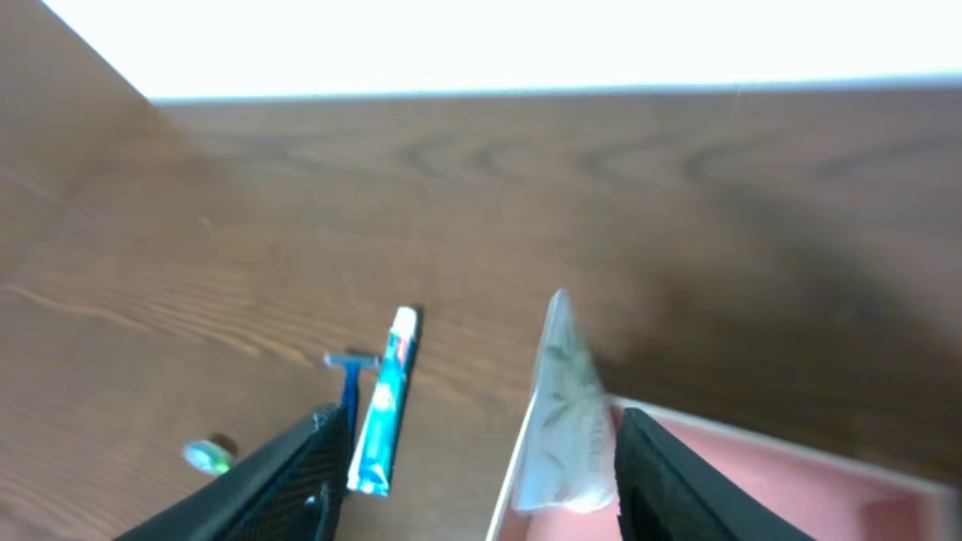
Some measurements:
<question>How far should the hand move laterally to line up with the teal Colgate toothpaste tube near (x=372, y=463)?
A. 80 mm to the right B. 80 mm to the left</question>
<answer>B.</answer>
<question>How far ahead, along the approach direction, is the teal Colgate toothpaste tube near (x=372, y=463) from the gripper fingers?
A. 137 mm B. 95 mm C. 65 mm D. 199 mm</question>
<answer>D.</answer>
